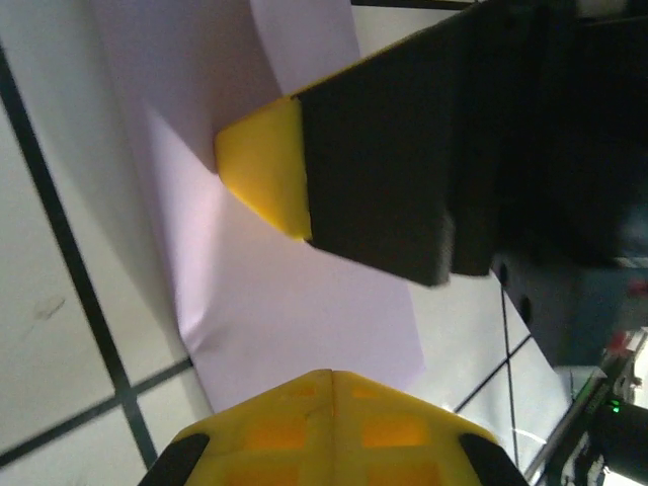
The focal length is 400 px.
Input: Point x=207, y=406 and point x=90, y=161: distance? I need it in centimeters. Answer in JSON.
Output: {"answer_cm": 7.7}
Input: How far does the camera sit from point x=264, y=149? I need it in centimeters. Answer in JSON.
Output: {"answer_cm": 9.5}
Input: Distance of point x=264, y=149 relative to point x=20, y=328? I need it in centimeters. Answer in JSON.
Output: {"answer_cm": 7.0}
Input: How distant is point x=624, y=353 from point x=357, y=231? I need it in centimeters. Answer in JSON.
Output: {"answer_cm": 46.1}
Input: please estimate depth for point x=20, y=328
I need it in centimeters. Answer in JSON.
Output: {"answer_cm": 9.1}
Input: Point x=207, y=406 or point x=530, y=59, which one's closer? Answer in JSON.
Output: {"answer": "point x=530, y=59"}
Input: Estimate depth: point x=357, y=231. I need it in centimeters. Answer in JSON.
Output: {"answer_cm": 9.4}
